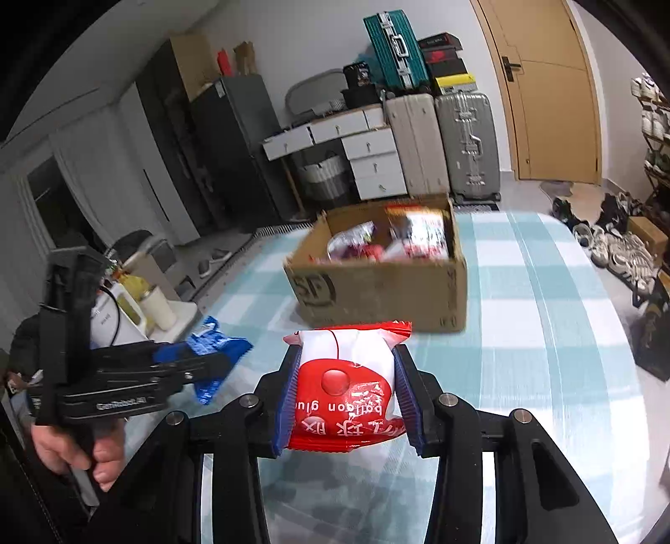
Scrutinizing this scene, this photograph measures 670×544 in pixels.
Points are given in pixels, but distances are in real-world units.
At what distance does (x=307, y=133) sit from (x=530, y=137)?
69.12 inches

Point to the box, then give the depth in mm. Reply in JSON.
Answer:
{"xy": [385, 288], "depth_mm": 257}

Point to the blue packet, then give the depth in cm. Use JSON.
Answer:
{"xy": [213, 347], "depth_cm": 17.8}

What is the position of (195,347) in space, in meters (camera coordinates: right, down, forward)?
(-0.116, 0.045, 0.169)

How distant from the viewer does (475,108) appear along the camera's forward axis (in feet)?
3.61

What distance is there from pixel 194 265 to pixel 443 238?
2.47 meters

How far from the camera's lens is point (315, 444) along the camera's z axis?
0.09 meters

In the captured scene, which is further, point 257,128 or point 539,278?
point 257,128

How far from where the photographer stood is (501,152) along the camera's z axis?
1.59 meters

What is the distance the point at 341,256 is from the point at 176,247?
3.46m

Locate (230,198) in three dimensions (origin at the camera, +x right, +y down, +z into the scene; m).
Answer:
(-1.100, -0.866, 2.150)

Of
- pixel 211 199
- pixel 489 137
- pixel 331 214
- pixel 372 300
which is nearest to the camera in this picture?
pixel 372 300

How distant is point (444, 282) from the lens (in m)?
0.23

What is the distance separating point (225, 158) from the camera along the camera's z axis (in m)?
1.84

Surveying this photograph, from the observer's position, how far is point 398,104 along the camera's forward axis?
1265 mm

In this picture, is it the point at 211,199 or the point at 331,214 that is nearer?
the point at 331,214

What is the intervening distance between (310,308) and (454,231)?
19.3cm

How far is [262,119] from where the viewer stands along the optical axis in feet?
5.76

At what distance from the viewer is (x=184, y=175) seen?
2.11 m
